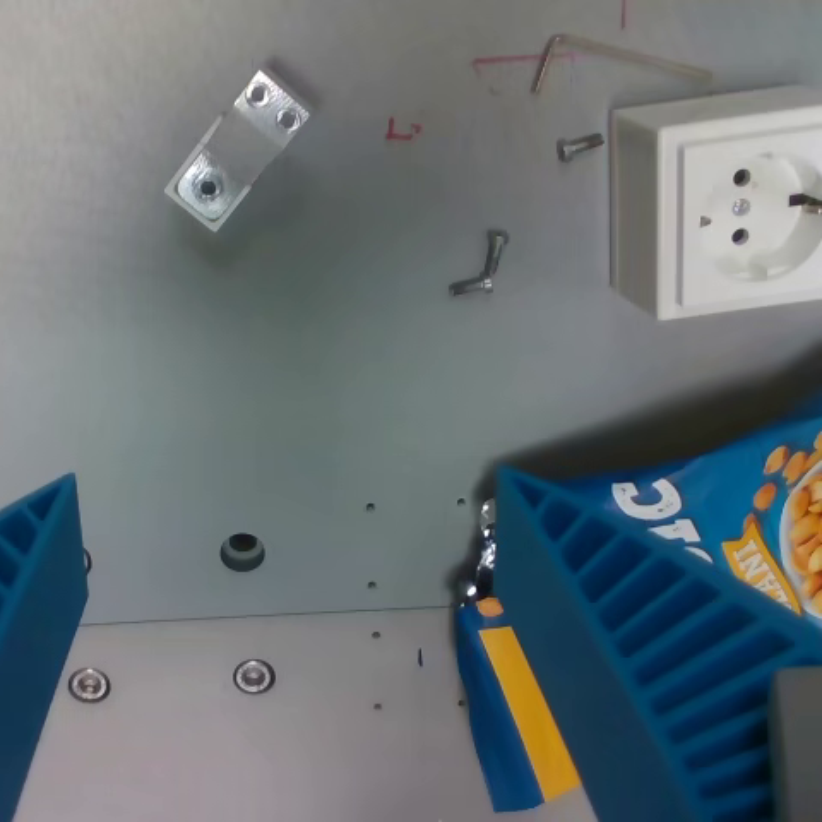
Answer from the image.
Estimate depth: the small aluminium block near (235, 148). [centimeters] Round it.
31 cm.
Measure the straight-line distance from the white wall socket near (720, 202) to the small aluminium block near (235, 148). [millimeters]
142 mm.
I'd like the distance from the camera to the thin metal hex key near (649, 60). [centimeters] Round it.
32 cm.
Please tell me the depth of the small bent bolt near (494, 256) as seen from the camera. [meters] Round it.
0.34 m.
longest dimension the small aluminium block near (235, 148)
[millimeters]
48 mm.
